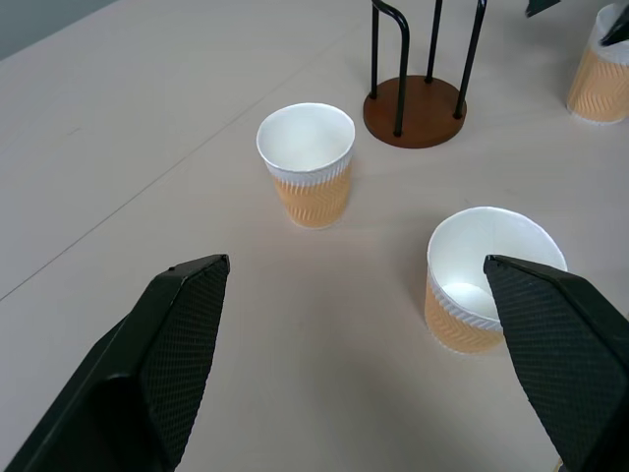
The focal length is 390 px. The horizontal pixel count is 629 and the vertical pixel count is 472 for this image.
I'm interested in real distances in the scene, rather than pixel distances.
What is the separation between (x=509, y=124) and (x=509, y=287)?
1.132 feet

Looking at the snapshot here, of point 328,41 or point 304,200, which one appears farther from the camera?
point 328,41

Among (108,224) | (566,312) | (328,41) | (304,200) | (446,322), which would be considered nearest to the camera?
(566,312)

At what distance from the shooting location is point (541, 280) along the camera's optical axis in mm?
79

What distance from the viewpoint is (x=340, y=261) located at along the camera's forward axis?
12.47 inches

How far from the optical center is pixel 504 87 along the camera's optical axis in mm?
406

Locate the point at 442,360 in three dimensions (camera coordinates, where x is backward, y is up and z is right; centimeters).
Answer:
(-26.5, -8.5, 8.8)

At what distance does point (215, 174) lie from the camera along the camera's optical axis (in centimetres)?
38.6

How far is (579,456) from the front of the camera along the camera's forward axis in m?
0.07

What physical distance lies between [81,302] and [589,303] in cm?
35.4

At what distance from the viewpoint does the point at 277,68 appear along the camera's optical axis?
474mm

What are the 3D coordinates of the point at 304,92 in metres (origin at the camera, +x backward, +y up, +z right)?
(-0.442, 0.167, -0.013)

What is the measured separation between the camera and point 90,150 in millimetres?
433

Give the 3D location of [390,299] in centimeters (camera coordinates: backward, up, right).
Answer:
(-29.4, -4.7, 5.7)

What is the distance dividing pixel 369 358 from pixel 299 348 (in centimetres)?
5.0

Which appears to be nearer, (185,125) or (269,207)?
(269,207)

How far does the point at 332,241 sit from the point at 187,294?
10.07 inches

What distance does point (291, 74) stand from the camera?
0.47m

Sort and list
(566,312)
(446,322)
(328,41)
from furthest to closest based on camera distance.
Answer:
(328,41)
(446,322)
(566,312)

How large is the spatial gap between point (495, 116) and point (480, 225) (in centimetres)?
20.9

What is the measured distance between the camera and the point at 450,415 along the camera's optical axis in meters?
0.25

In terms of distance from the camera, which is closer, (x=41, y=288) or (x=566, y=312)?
(x=566, y=312)

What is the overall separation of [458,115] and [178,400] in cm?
38.1
